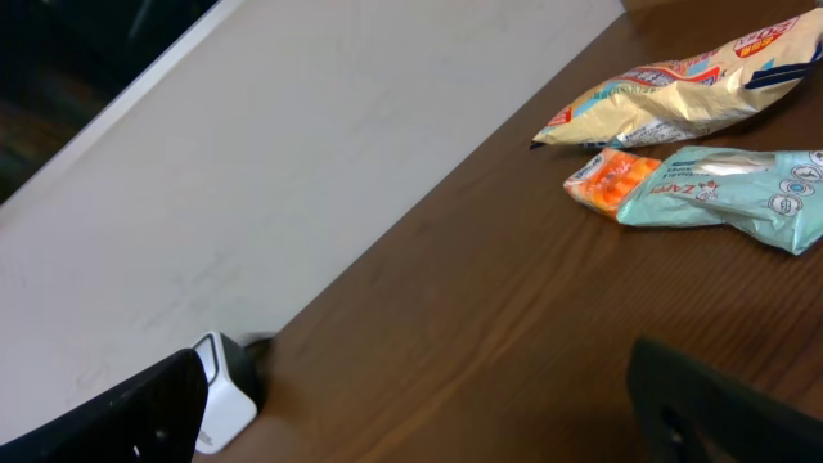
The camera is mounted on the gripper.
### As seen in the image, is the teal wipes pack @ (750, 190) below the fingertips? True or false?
False

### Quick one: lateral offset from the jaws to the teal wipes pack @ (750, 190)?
7.9 in to the right

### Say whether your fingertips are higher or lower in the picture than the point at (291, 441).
Higher

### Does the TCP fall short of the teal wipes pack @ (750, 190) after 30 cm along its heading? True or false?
False

